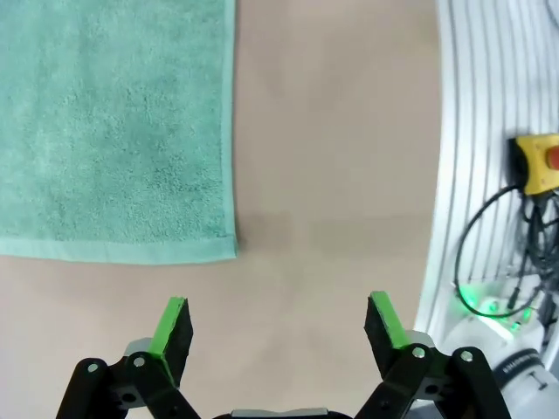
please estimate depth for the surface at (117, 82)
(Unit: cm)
20.2 centimeters
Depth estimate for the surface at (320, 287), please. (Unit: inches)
9.8 inches
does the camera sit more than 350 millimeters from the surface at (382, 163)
no
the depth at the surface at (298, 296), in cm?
25.1 centimeters
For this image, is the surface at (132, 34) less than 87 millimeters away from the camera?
no
